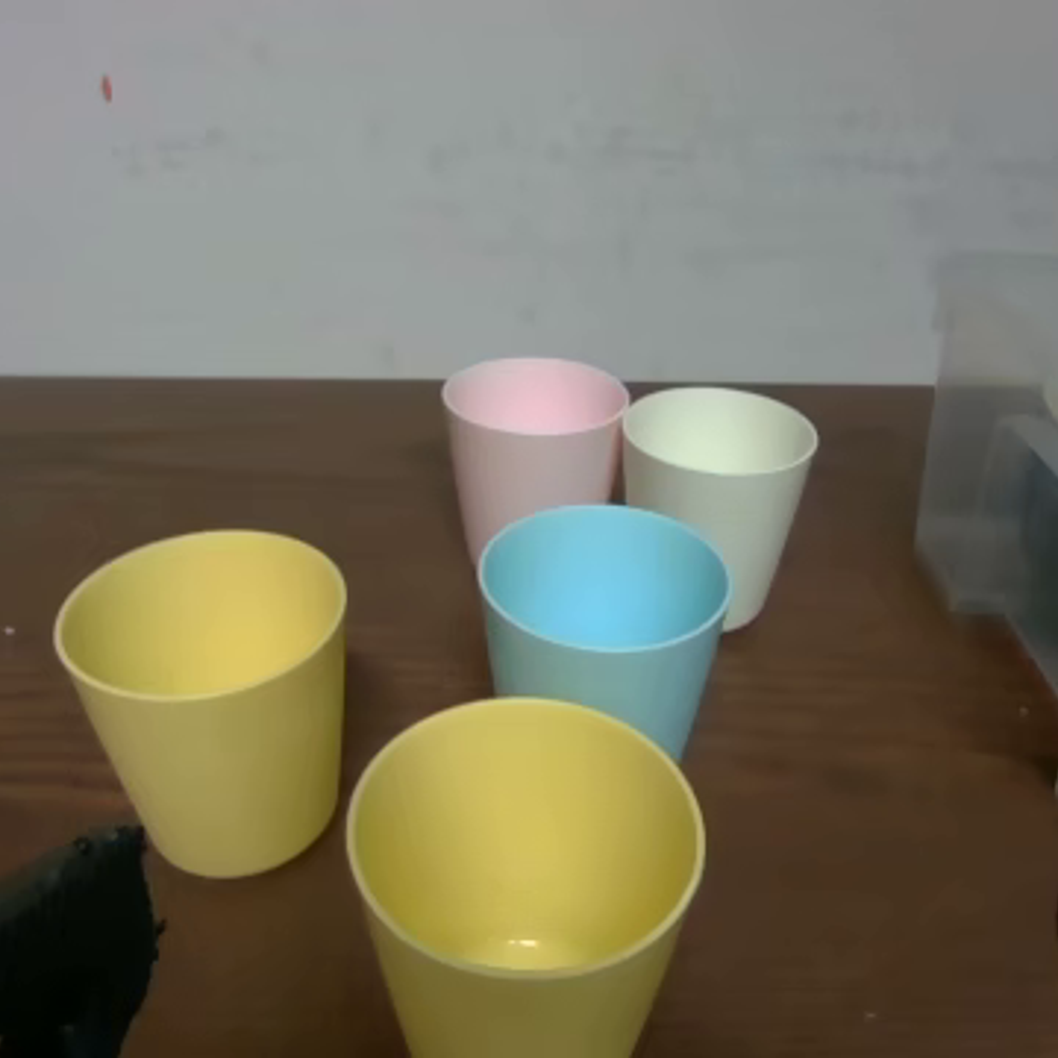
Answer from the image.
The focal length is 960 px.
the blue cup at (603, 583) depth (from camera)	32.2 centimeters.
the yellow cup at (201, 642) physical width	6.4 centimeters.
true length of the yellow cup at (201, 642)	10.0 centimeters.
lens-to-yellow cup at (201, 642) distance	29.4 centimeters.
